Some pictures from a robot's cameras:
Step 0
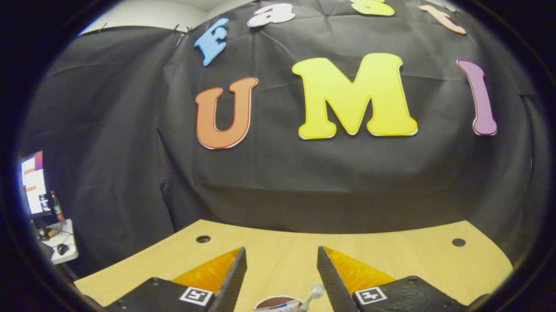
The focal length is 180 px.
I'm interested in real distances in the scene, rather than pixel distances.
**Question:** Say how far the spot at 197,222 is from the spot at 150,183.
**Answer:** About 14.5 in.

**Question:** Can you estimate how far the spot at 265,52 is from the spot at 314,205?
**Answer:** About 27.3 in.

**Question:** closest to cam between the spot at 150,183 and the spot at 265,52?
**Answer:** The spot at 265,52.

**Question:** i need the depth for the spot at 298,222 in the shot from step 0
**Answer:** About 22.2 in.

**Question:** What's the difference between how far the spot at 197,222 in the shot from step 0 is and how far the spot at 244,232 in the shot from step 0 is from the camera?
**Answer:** About 3.6 in.

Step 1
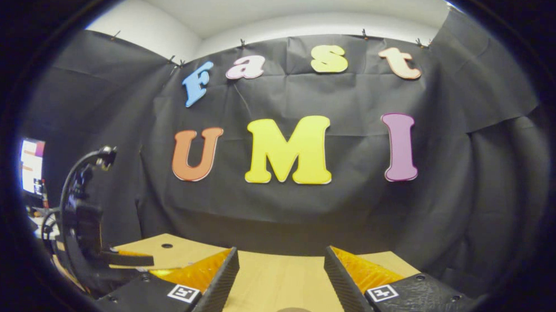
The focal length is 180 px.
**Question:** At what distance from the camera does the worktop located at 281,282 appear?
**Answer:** About 16.7 in.

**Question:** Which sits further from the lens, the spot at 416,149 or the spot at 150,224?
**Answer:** The spot at 150,224.

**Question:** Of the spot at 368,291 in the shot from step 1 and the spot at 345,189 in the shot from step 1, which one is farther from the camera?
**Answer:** The spot at 345,189 in the shot from step 1.

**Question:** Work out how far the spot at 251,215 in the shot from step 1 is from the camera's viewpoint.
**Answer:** About 27.7 in.

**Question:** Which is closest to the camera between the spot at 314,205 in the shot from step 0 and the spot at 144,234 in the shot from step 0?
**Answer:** The spot at 314,205 in the shot from step 0.

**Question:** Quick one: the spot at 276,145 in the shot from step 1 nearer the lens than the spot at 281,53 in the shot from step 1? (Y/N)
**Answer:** Y.

